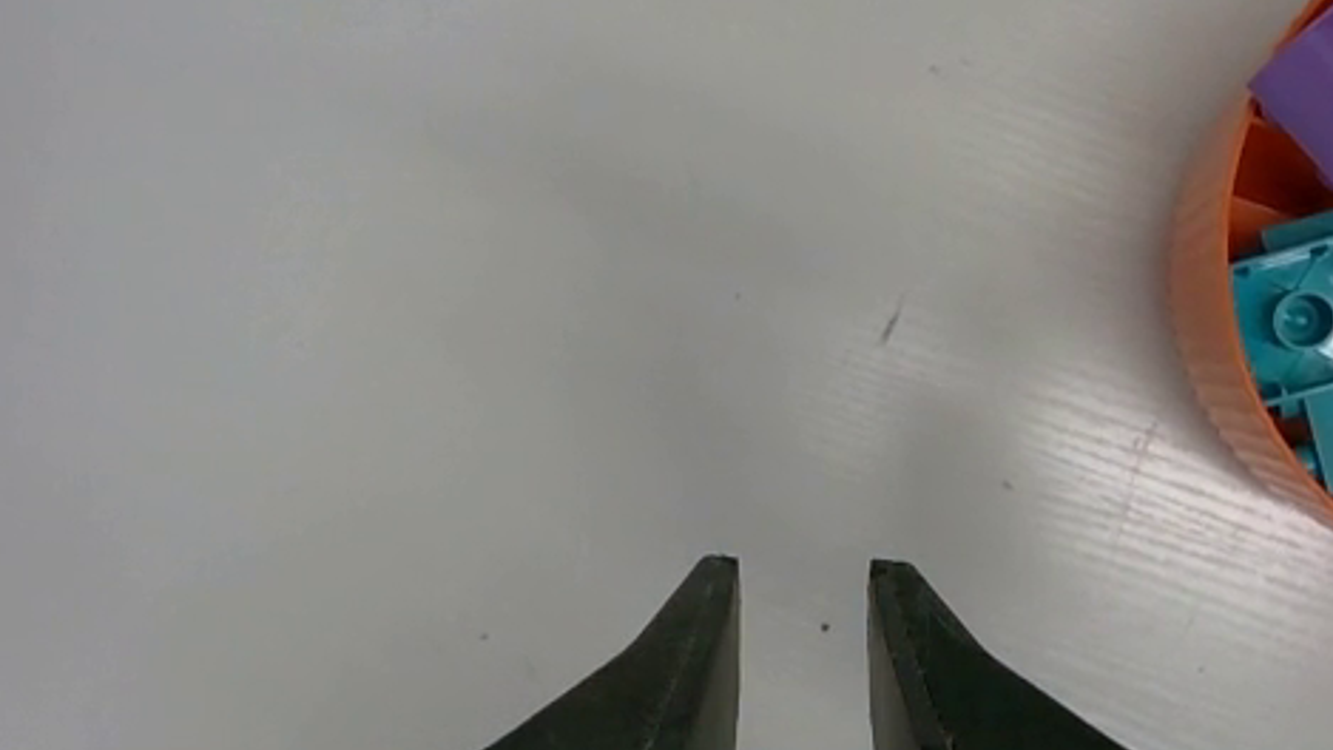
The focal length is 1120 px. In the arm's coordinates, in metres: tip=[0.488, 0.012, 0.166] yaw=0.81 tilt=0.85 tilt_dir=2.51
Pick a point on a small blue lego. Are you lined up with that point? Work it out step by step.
Small blue lego: at (1308, 299)
Spot straight below the gripper: (897, 484)
Error right in the image ≈ 0.094 m
Error up in the image ≈ 0.046 m
Image right, in the arm's axes = (cos(yaw), sin(yaw)) = (cos(0.81), sin(0.81)) = (0.689, 0.724)
Image up, in the arm's axes = (-sin(yaw), cos(yaw)) = (-0.724, 0.689)
Move = error right × image right + error up × image up = 0.094 × (0.689, 0.724) + 0.046 × (-0.724, 0.689) = (0.031, 0.100) m
Goal = tip + move = (0.488, 0.012) + (0.031, 0.100) = (0.519, 0.112) m
Distance to move = √(0.031² + 0.100²) = 0.105 m
Lined up (within 0.02 m)? 0.105 ≥ 0.02, so no
